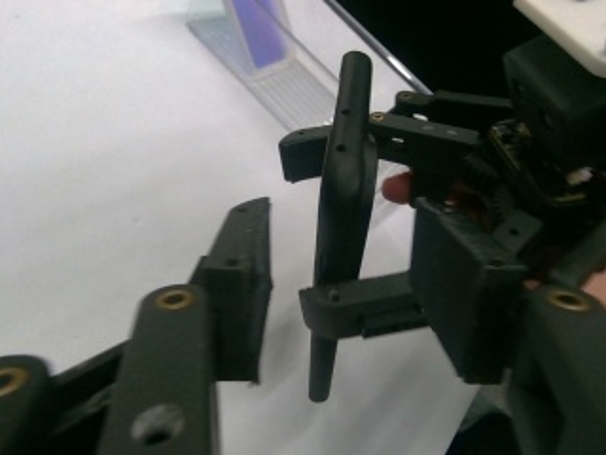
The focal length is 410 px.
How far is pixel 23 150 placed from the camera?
0.260 m

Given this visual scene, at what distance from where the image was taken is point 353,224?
12.5 cm

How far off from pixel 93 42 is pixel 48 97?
0.075 m

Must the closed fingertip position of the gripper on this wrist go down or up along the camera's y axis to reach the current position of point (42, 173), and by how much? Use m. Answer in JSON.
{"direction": "up", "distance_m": 0.036}

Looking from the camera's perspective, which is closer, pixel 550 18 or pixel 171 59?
pixel 550 18

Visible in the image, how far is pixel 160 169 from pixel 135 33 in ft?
0.499

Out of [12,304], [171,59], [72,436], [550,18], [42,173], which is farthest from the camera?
[171,59]

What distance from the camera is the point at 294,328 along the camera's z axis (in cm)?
27.6

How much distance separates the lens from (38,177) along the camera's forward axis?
10.05 inches

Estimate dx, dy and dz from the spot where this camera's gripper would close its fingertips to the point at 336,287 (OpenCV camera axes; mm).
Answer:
(1, 17, 20)

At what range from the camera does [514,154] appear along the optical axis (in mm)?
157

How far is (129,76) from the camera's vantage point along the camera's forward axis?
0.332 metres

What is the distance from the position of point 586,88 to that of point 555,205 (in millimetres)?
38

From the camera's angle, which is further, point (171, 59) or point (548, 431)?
point (171, 59)

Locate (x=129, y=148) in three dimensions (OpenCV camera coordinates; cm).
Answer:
(-12.5, -5.7, 29.6)

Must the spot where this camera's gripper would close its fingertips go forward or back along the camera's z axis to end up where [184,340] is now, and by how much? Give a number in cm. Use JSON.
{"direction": "back", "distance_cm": 4.9}

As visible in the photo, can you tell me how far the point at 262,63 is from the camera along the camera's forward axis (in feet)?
1.305

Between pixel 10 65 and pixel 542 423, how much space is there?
36.4cm

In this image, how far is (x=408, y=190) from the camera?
195 mm

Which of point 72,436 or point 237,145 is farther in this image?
point 237,145

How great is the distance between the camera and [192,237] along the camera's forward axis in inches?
11.00

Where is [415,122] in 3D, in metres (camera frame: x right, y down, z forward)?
(0.050, -0.046, 0.181)

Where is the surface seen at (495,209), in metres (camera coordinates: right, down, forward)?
(0.071, -0.007, 0.152)

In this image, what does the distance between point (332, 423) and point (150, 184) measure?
0.199 meters

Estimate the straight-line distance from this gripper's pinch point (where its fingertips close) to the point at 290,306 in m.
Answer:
0.181

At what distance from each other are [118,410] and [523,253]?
5.10 inches

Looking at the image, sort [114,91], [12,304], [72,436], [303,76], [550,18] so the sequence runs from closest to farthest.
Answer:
1. [72,436]
2. [550,18]
3. [12,304]
4. [114,91]
5. [303,76]
